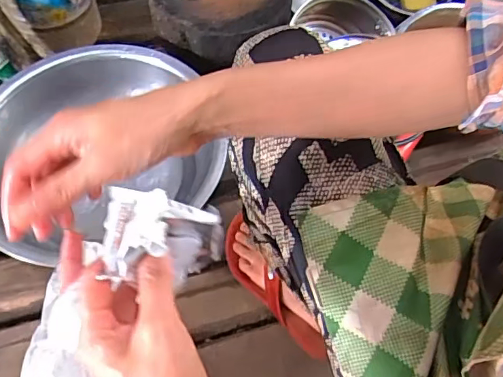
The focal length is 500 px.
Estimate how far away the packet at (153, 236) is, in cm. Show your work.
Edges: (96, 246), (222, 245)
Actual span ≈ 7.5 cm
Apparent span = √((222 - 96)² + (246 - 245)²) = 126 px
Depth = focal length × actual span / apparent span = 500 × 7.5 / 126 = 29.8 cm
